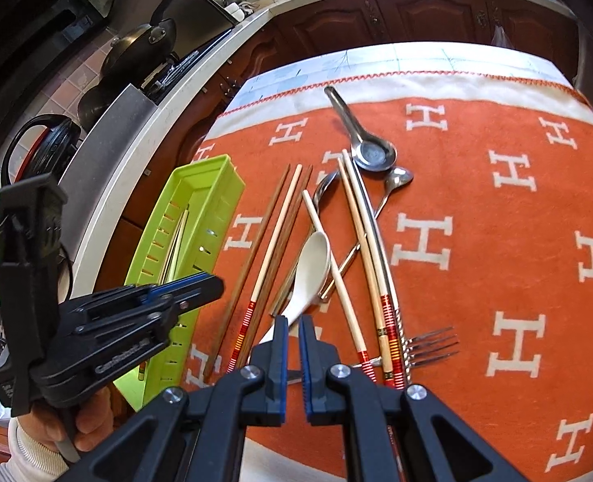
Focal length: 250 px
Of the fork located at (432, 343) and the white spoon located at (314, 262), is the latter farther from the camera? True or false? true
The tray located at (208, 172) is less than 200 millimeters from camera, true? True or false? false
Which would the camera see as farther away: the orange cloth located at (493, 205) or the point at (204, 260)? The point at (204, 260) is deeper.
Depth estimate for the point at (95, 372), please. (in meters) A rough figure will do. The depth is 0.07 meters.
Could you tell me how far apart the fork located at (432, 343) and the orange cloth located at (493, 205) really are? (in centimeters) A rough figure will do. Somewhere around 12 centimeters.
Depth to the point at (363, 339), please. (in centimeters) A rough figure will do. 16 centimeters, roughly.
